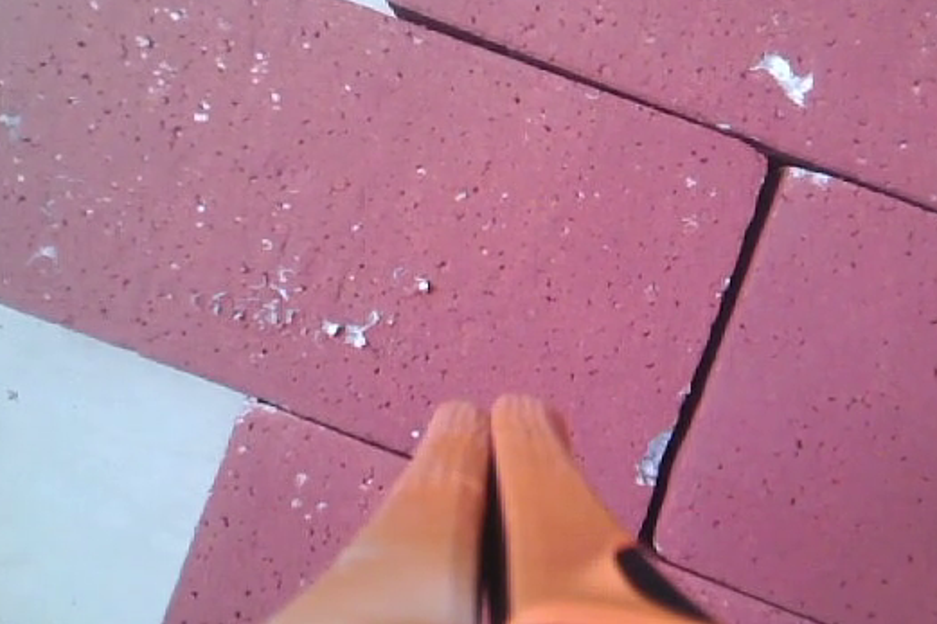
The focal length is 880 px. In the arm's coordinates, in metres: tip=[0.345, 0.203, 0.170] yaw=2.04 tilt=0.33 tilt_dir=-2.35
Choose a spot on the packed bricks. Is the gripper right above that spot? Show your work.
Packed bricks: at (342, 180)
Where the gripper would land: (542, 320)
Error right in the picture ≈ -0.060 m
Error up in the picture ≈ 0.039 m
Picture right, in the arm's axes = (cos(yaw), sin(yaw)) = (cos(2.04), sin(2.04)) = (-0.452, 0.892)
Picture up, in the arm's axes = (-sin(yaw), cos(yaw)) = (-0.892, -0.452)
Move = error right × picture right + error up × picture up = -0.060 × (-0.452, 0.892) + 0.039 × (-0.892, -0.452) = (-0.008, -0.071) m
New position = tip + move = (0.345, 0.203) + (-0.008, -0.071) = (0.337, 0.132) m
Length of the move = √((-0.008)² + (-0.071)²) = 0.071 m
Lined up (within 0.02 m)? 0.071 ≥ 0.02, so no
